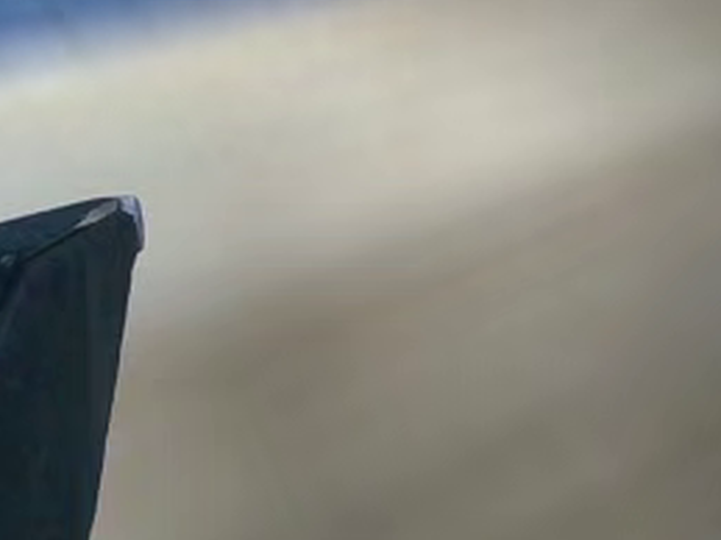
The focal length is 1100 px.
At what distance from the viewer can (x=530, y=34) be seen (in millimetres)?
404

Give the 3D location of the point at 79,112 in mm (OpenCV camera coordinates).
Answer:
(-89, -50, 350)

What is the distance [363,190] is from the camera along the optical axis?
0.353 meters

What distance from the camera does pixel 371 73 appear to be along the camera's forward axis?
38.1cm

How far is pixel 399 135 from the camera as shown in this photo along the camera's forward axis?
36.9cm

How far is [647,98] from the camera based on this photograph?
39.8 centimetres

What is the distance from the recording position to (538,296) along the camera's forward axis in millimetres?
342

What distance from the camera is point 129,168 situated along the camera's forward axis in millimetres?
341

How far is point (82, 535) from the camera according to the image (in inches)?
3.71

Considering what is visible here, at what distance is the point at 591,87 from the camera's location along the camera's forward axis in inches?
15.56
